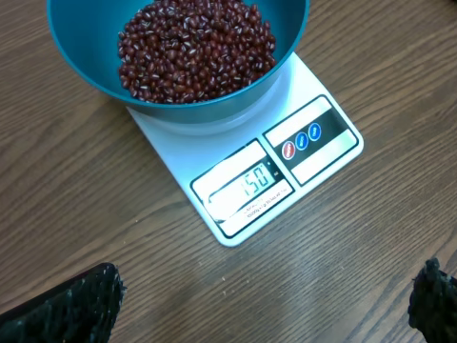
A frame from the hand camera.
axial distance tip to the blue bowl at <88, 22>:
17.3 centimeters
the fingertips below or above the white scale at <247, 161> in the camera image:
Below
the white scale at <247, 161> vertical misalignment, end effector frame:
3.2 centimeters down
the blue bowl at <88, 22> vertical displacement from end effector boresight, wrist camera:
7.2 centimeters up
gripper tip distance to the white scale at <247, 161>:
16.7 centimeters
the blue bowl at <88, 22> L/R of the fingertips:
Left
